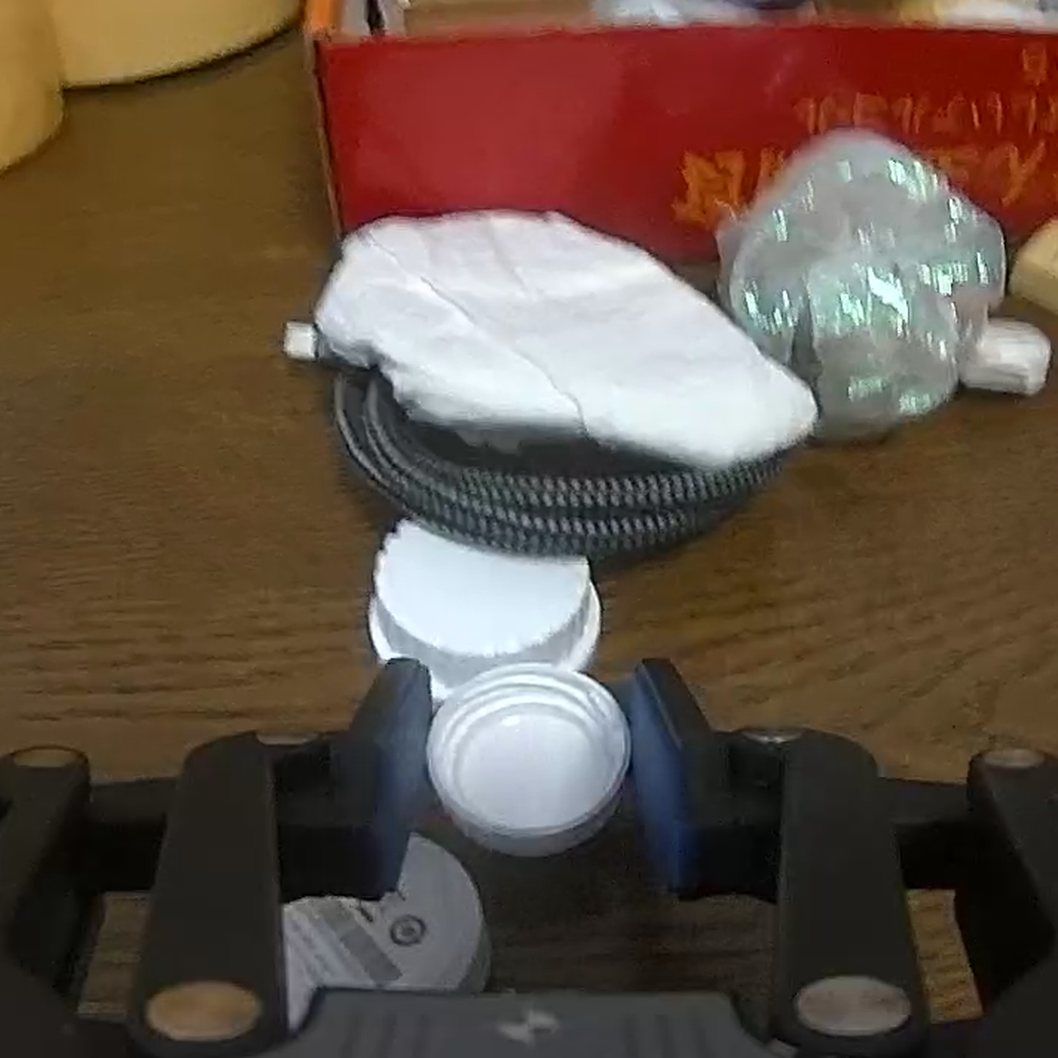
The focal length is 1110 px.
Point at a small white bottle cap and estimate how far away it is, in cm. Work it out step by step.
Pixel: (529, 776)
Edges: (529, 670), (529, 853)
Span in pixels = 853 - 670 = 183 px
Actual span: about 2.3 cm
Distance from the camera = focal length * actual span / span in pixels = 1110 * 2.3 / 183 = 14.0 cm
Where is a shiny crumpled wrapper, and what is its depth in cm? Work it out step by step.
Pixel: (868, 293)
Edges: (786, 167), (954, 395)
Span in pixels = sqrt((954 - 786)^2 + (395 - 167)^2) = 283 px
Actual span: about 5.8 cm
Distance from the camera = focal length * actual span / span in pixels = 1110 * 5.8 / 283 = 22.7 cm
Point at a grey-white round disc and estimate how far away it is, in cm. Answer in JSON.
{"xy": [378, 939], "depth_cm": 13.2}
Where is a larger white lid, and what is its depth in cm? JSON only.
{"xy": [485, 601], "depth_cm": 18.4}
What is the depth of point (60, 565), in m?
0.215
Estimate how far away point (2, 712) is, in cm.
18.5
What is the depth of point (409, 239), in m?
0.244
